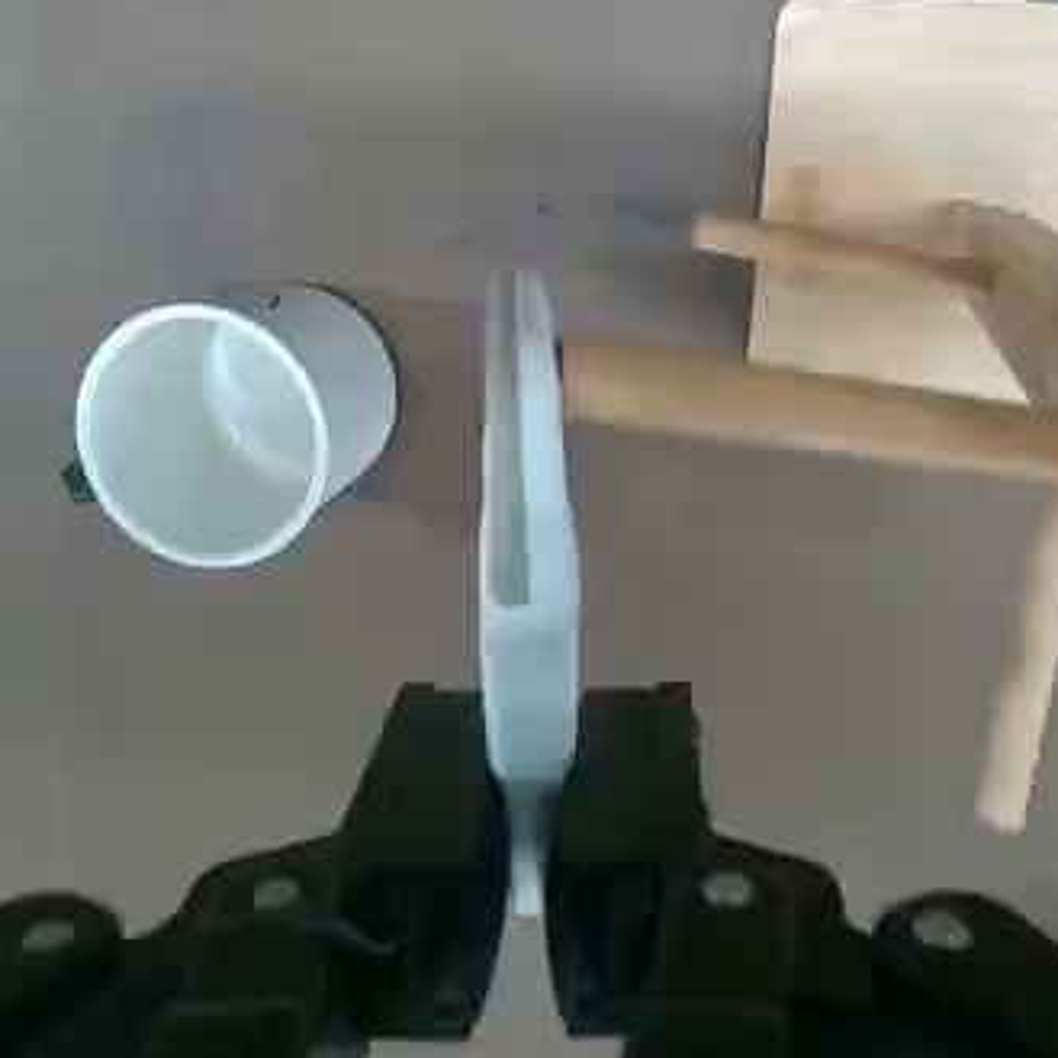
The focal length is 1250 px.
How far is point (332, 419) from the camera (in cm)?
43.3
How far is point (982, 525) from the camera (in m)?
0.478
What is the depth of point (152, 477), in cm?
46.9
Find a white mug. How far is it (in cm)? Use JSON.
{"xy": [233, 410], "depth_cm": 51.6}
